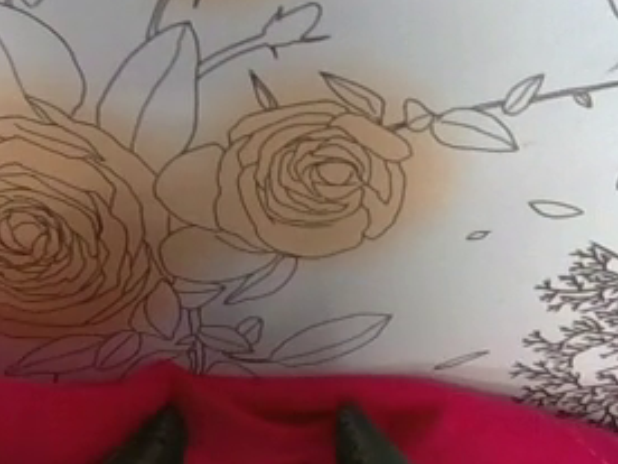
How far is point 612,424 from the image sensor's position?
156 millimetres

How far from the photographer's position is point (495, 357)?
0.474 feet

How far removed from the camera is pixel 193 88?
113 millimetres

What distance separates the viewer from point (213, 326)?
0.454 ft

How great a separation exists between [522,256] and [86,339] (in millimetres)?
69

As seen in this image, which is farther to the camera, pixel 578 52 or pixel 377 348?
pixel 377 348

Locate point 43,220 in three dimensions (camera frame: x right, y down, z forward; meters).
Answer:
(-0.038, -0.002, 0.124)

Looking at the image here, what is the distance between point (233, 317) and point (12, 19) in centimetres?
5.5

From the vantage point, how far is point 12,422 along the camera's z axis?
0.451 feet

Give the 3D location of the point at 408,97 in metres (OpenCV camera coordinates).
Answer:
(0.013, -0.017, 0.115)

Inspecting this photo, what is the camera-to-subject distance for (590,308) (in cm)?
13.8

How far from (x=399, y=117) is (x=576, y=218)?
3.1cm

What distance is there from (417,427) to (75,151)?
0.238ft

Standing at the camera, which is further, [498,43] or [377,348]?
[377,348]

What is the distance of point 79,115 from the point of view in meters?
0.114

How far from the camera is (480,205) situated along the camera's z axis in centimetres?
12.5

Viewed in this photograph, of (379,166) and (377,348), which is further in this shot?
(377,348)

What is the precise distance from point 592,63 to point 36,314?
8.7 cm

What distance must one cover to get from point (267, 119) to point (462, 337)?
50mm

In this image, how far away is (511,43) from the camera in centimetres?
11.1

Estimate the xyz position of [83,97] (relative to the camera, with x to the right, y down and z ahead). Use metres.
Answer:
(-0.029, -0.017, 0.113)
